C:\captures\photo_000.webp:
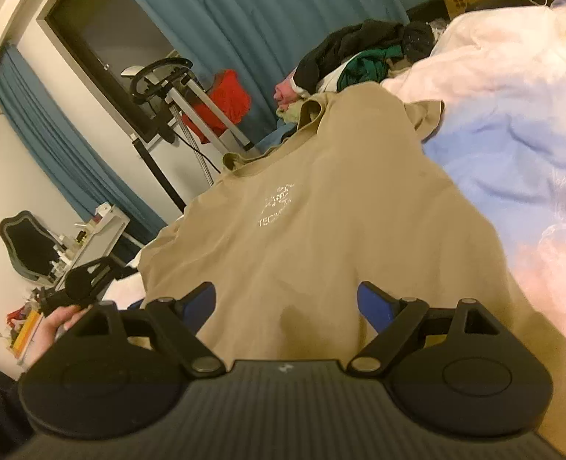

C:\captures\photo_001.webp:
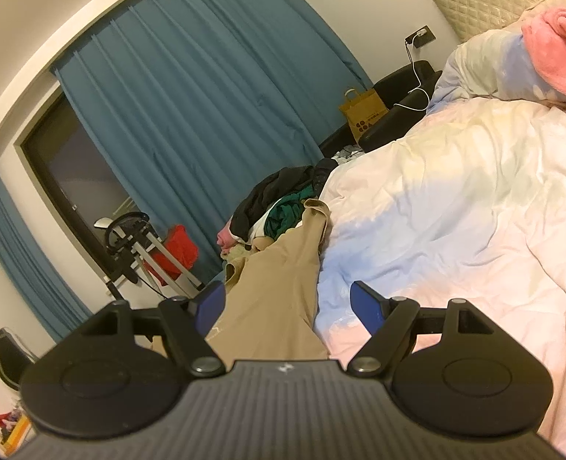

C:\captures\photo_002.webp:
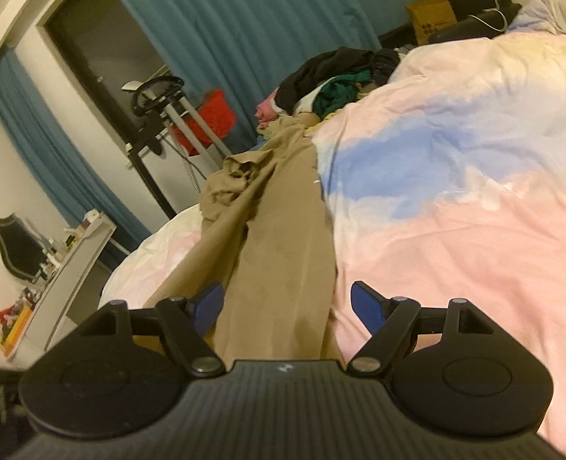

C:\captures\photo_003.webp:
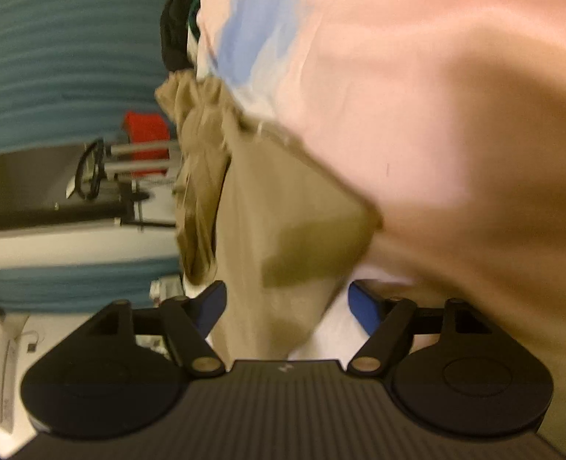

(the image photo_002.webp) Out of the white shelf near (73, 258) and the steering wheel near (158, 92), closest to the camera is the steering wheel.
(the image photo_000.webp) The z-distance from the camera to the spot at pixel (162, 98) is 81.5 cm.
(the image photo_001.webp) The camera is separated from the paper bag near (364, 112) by 143.4 cm.
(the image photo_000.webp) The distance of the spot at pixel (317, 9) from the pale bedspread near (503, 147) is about 131.0 cm.
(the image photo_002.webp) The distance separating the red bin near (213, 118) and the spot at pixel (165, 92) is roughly 25.9 cm.
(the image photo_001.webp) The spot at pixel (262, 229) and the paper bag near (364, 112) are 90.2 cm apart.
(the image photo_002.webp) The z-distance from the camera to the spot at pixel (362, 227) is 30.8 cm.
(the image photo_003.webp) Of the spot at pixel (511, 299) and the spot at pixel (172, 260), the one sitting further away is the spot at pixel (172, 260).
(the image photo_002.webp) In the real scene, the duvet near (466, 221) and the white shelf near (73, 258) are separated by 170.3 cm, point to point.
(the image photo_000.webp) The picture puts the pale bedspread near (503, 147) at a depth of 18.6 cm.
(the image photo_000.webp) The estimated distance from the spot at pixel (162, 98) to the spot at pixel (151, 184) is 98.1 cm.
